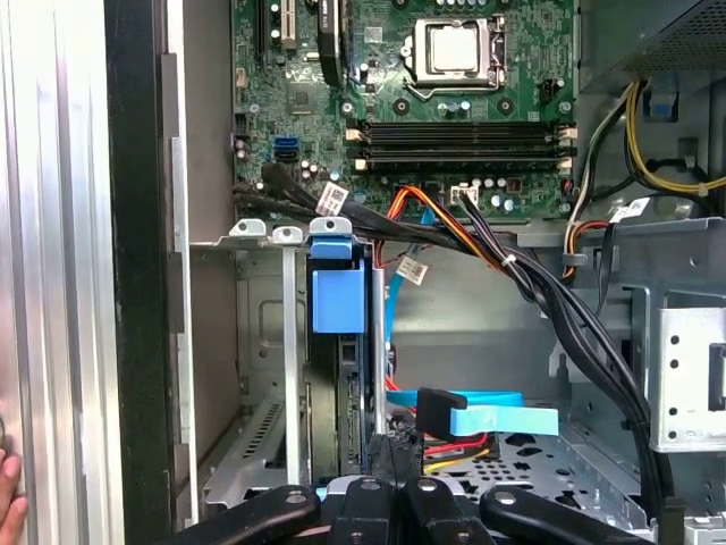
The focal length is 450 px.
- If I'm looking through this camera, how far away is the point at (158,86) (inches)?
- 6.6 in
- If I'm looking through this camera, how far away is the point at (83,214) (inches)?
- 13.4 in
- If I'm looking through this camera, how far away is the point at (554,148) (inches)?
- 12.4 in
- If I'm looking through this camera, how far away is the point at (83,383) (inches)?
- 13.7 in
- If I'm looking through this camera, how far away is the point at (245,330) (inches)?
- 13.5 in
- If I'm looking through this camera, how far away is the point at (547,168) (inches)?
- 12.6 in
